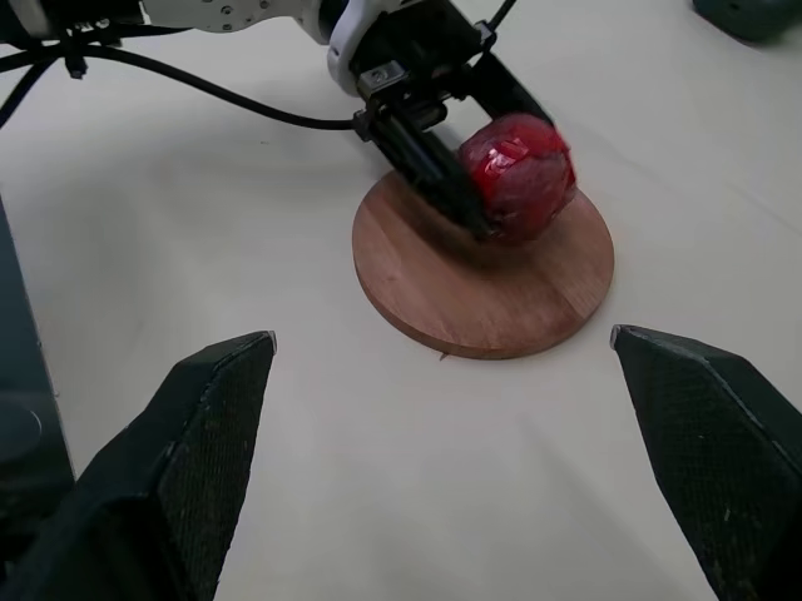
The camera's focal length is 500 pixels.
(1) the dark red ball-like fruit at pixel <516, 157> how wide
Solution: 4.6 centimetres
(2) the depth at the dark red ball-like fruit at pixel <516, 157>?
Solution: 22.7 centimetres
